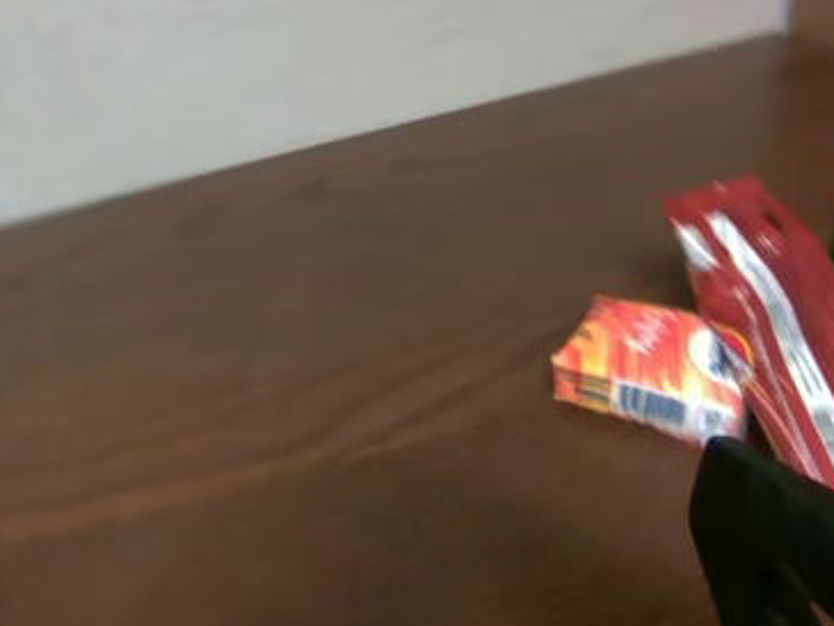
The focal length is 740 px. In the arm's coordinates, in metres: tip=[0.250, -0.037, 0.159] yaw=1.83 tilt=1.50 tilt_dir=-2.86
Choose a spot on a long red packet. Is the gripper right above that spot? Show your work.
Long red packet: pixel (805, 382)
Spot straight below the gripper: below the picture
Gap right in the picture ≈ 0.152 m
Gap up in the picture ≈ 0.144 m
Picture right, in the arm's axes = (cos(yaw), sin(yaw)) = (cos(1.83), sin(1.83)) = (-0.256, 0.967)
Picture up, in the arm's axes = (-sin(yaw), cos(yaw)) = (-0.967, -0.256)
Move = gap right × picture right + gap up × picture up = 0.152 × (-0.256, 0.967) + 0.144 × (-0.967, -0.256) = (-0.178, 0.110) m
Goal = tip + move = (0.250, -0.037) + (-0.178, 0.110) = (0.072, 0.073) m
Distance to move = √((-0.178)² + 0.110²) = 0.209 m
Lined up (within 0.02 m)? 0.209 ≥ 0.02, so no
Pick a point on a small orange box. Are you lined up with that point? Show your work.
Small orange box: pixel (647, 364)
Spot straight below the gripper: below the picture
Gap right in the picture ≈ 0.108 m
Gap up in the picture ≈ 0.175 m
Picture right, in the arm's axes = (cos(yaw), sin(yaw)) = (cos(1.83), sin(1.83)) = (-0.256, 0.967)
Picture up, in the arm's axes = (-sin(yaw), cos(yaw)) = (-0.967, -0.256)
Move = gap right × picture right + gap up × picture up = 0.108 × (-0.256, 0.967) + 0.175 × (-0.967, -0.256) = (-0.197, 0.060) m
Goal = tip + move = (0.250, -0.037) + (-0.197, 0.060) = (0.053, 0.023) m
Distance to move = √((-0.197)² + 0.060²) = 0.206 m
Lined up (within 0.02 m)? 0.206 ≥ 0.02, so no
